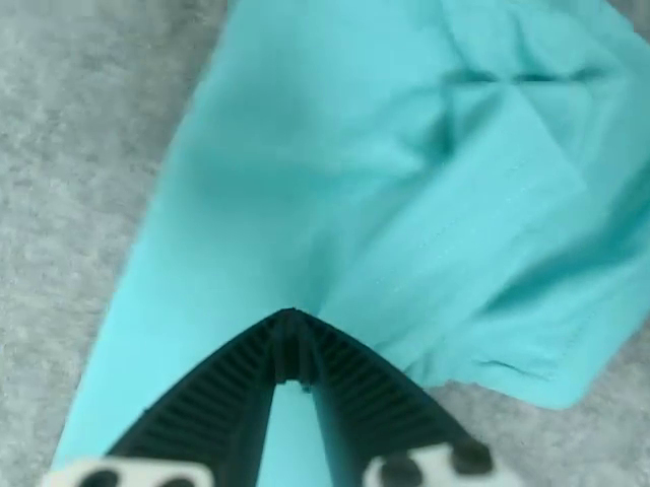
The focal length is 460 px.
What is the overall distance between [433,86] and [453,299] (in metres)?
0.08

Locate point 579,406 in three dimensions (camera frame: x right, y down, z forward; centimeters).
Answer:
(10.0, 6.3, 18.0)

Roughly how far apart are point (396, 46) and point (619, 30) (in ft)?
0.24

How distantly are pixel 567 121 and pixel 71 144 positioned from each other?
187 mm

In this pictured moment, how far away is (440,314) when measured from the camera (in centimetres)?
17.9

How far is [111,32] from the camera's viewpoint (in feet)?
0.57

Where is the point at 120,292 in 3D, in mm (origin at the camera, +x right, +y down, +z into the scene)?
(-86, 20, 194)

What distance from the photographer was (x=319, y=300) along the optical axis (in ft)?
0.60

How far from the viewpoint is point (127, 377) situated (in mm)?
201

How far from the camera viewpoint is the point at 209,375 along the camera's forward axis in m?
0.10

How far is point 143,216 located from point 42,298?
0.201 ft

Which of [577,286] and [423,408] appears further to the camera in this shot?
[577,286]

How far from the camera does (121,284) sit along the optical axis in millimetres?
194

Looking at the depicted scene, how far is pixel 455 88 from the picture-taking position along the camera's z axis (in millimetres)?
162

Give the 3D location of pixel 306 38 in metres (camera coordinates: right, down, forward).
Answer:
(-0.006, -0.074, 0.165)

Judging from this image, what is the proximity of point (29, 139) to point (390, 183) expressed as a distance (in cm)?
14.6

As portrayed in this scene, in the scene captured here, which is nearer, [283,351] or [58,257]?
[283,351]

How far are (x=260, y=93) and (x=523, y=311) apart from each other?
0.13 m

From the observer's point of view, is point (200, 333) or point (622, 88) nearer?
point (622, 88)

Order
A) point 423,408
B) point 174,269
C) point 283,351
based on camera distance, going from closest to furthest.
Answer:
point 423,408 < point 283,351 < point 174,269

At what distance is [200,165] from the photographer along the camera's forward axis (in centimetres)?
18.0

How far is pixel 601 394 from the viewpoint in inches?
7.00

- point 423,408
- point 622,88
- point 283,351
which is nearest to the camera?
point 423,408
